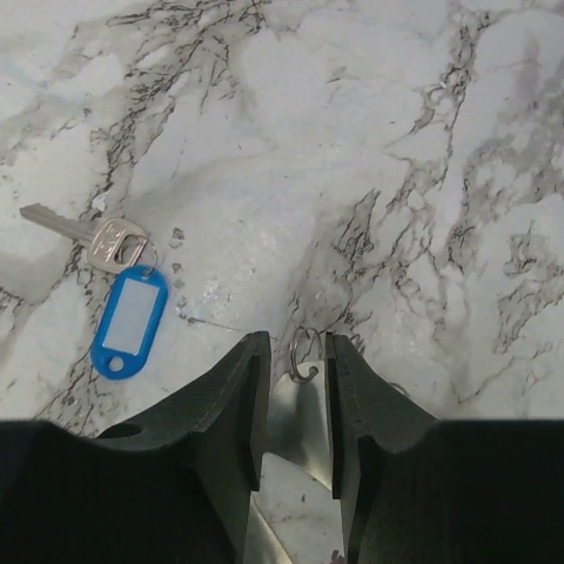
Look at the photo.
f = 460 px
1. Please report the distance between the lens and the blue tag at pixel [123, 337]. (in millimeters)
Roughly 192 mm.
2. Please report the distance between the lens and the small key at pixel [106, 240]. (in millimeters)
Roughly 199 mm.
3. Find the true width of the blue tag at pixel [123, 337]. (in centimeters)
Close to 2.2 cm.
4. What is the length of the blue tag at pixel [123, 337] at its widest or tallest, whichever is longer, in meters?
About 0.049 m.
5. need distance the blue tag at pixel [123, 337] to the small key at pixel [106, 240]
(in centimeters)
Straight line: 4.3 cm.
